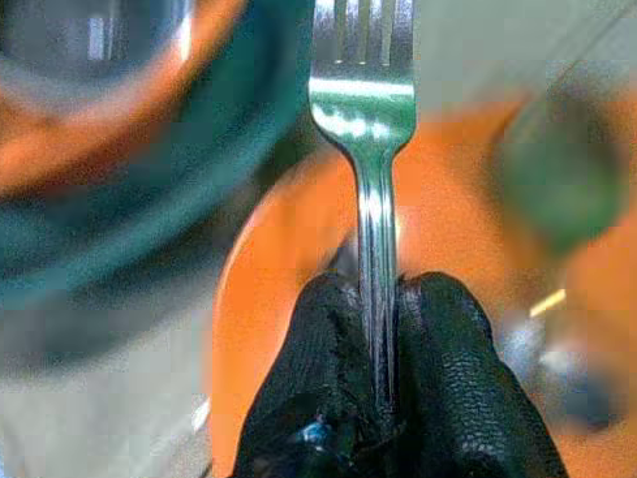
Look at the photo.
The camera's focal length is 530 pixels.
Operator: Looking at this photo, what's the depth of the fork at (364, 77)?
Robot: About 114 mm from the camera.
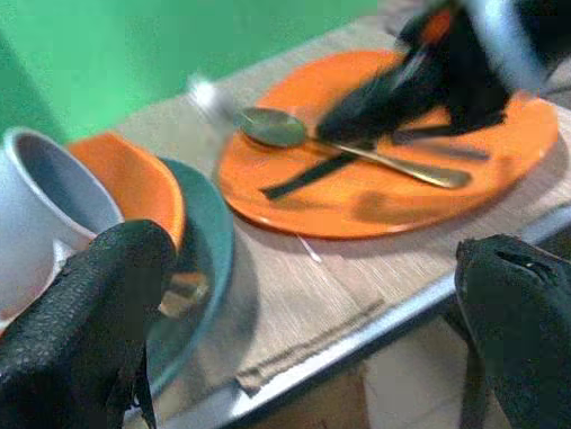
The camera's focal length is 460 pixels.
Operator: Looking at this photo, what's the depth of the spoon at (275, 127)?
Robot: About 360 mm from the camera.
